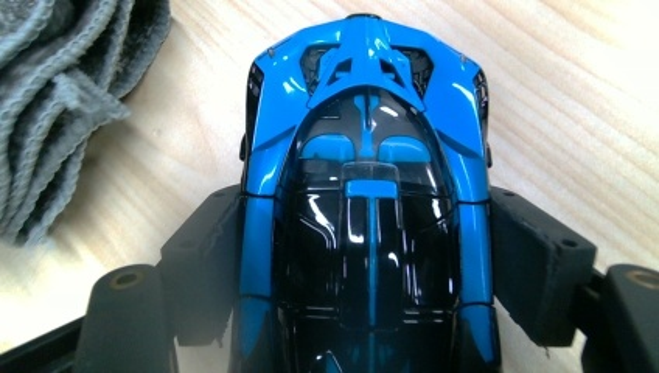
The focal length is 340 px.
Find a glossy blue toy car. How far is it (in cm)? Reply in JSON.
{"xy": [364, 277], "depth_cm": 6.6}
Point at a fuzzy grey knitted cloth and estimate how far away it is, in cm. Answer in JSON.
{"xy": [81, 44], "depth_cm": 10.8}
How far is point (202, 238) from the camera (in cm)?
6.4
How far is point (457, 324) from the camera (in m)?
0.072
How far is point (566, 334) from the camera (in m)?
0.066
